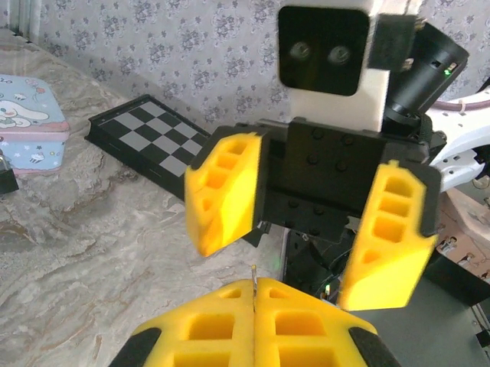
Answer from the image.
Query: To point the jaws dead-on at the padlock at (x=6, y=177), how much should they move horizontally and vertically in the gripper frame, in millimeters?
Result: 306 mm left / 81 mm down
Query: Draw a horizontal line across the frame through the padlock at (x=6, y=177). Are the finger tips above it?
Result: no
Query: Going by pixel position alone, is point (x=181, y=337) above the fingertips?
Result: no
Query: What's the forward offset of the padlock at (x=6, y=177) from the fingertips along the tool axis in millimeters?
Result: roughly 265 mm
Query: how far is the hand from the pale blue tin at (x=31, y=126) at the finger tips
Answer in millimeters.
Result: roughly 415 mm
